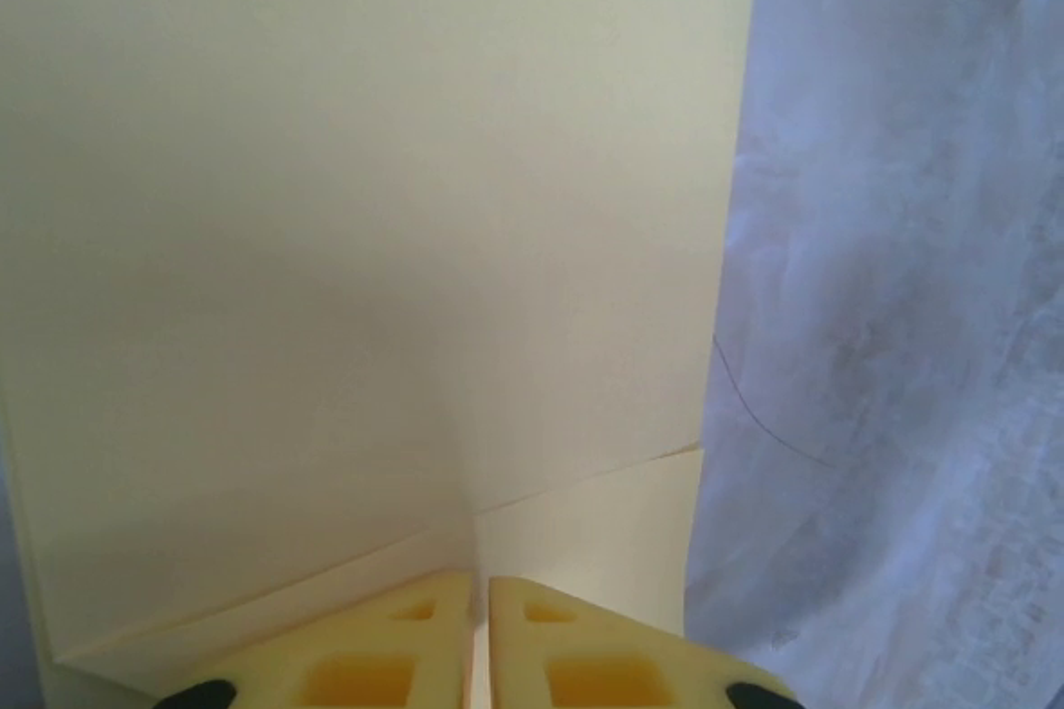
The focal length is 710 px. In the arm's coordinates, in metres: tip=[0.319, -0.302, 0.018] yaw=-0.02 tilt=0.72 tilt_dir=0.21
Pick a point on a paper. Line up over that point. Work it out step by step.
Paper: pixel (345, 201)
Where the gripper would land: (471, 601)
Error right in the picture ≈ -0.016 m
Error up in the picture ≈ 0.054 m
Picture right, in the arm's axes = (cos(yaw), sin(yaw)) = (cos(-0.02), sin(-0.02)) = (1.000, -0.020)
Picture up, in the arm's axes = (-sin(yaw), cos(yaw)) = (0.020, 1.000)
Move = error right * picture right + error up * picture up = -0.016 * (1.000, -0.020) + 0.054 * (0.020, 1.000) = (-0.015, 0.054) m
Target = tip + move = (0.319, -0.302) + (-0.015, 0.054) = (0.304, -0.248) m
Distance to move = sqrt((-0.015)^2 + 0.054^2) = 0.056 m
Lined up before the move (within 0.02 m)? 0.056 >= 0.02, so no
